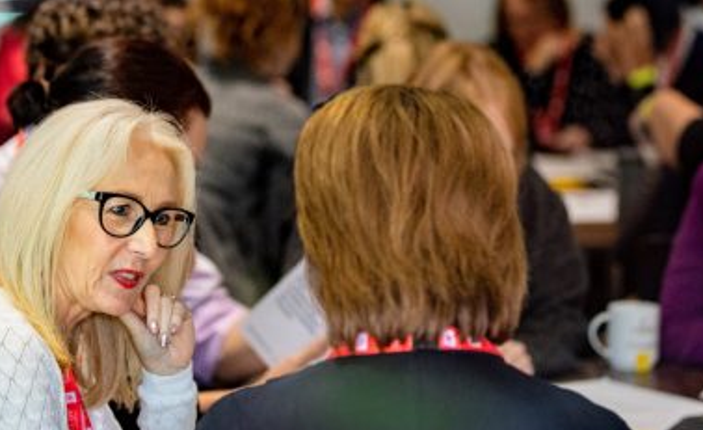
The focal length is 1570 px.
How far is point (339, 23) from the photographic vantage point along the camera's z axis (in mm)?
5909

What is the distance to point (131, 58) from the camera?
241 cm

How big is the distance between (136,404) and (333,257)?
71 centimetres

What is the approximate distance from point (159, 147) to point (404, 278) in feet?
1.46

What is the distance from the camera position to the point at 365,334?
1.53 m

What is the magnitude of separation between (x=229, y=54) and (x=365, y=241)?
109 inches

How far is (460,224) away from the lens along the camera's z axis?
1.54 metres

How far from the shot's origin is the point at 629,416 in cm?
242

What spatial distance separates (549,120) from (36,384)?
14.4ft

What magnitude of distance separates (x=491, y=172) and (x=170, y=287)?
1.93 feet

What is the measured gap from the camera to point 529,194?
2891 mm

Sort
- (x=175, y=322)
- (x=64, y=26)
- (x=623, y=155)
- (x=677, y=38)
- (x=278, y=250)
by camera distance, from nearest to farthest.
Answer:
(x=175, y=322) → (x=64, y=26) → (x=278, y=250) → (x=623, y=155) → (x=677, y=38)

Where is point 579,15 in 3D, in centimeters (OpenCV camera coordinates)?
(111, -97, 768)

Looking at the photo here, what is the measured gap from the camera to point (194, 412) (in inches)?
79.5

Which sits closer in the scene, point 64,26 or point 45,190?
point 45,190

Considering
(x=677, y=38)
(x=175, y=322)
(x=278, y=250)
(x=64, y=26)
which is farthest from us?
(x=677, y=38)

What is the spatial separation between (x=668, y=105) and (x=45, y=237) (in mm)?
2652

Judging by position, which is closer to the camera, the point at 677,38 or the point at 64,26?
the point at 64,26

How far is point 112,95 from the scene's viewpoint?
93.1 inches

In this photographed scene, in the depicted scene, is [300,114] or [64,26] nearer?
[64,26]

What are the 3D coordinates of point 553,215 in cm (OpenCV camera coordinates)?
(37, 0, 289)

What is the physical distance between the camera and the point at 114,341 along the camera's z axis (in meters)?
1.98

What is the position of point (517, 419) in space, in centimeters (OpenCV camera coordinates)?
(15, 19, 145)
